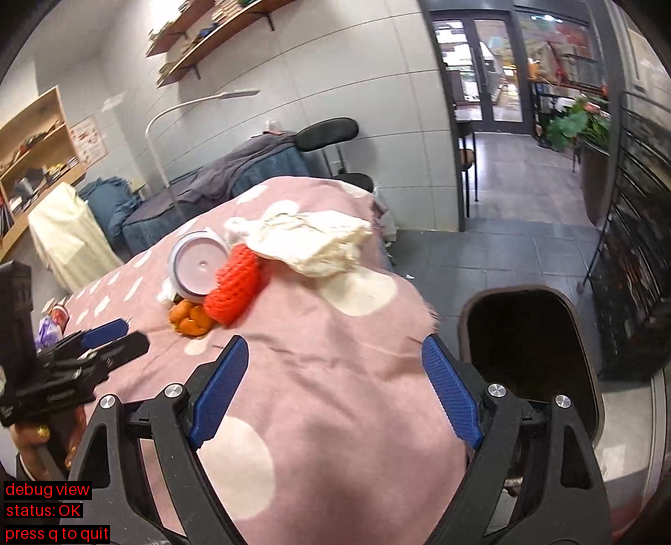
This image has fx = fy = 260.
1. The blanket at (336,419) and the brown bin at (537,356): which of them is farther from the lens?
the brown bin
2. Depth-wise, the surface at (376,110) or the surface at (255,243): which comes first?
the surface at (255,243)
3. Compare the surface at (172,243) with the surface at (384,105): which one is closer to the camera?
the surface at (172,243)
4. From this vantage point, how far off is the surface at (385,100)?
about 99.5 cm
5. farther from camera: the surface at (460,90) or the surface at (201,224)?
the surface at (460,90)
